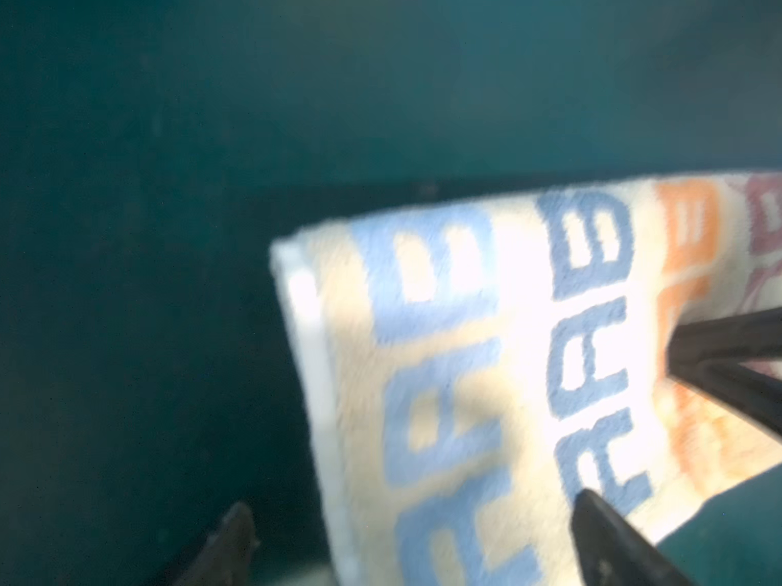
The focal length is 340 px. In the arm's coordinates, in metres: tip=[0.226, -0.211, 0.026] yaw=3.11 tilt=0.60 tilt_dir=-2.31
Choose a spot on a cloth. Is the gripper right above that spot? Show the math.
Cloth: at (457, 345)
Going straight down, the gripper lands at: (408, 503)
Gap right in the picture ≈ 0.014 m
Gap up in the picture ≈ 0.040 m
Picture right, in the arm's axes = (cos(yaw), sin(yaw)) = (cos(3.11), sin(3.11)) = (-1.000, 0.032)
Picture up, in the arm's axes = (-sin(yaw), cos(yaw)) = (-0.032, -1.000)
Move = gap right × picture right + gap up × picture up = 0.014 × (-1.000, 0.032) + 0.040 × (-0.032, -1.000) = (-0.015, -0.040) m
New position = tip + move = (0.226, -0.211) + (-0.015, -0.040) = (0.211, -0.251) m
Length of the move = √((-0.015)² + (-0.040)²) = 0.043 m
Lined up (within 0.02 m)? 0.043 ≥ 0.02, so no
